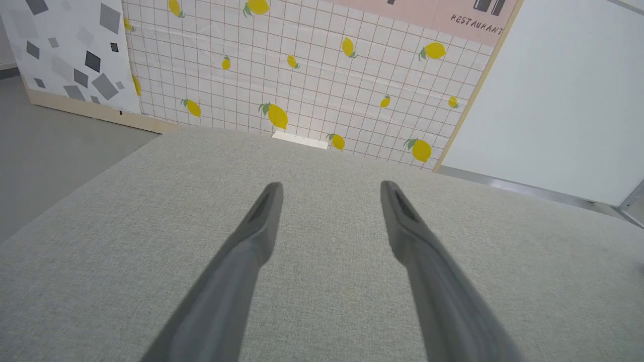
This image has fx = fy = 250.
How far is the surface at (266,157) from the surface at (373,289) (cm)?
About 26.2 cm
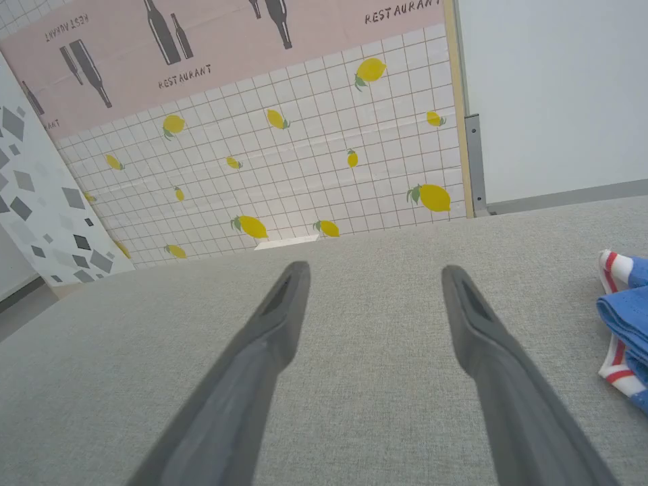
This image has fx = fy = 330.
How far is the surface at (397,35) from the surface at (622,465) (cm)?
About 85.6 cm
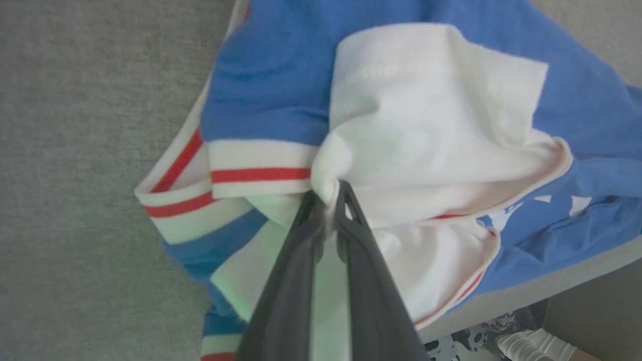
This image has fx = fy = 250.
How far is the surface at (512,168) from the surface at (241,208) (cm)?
About 11.3 cm
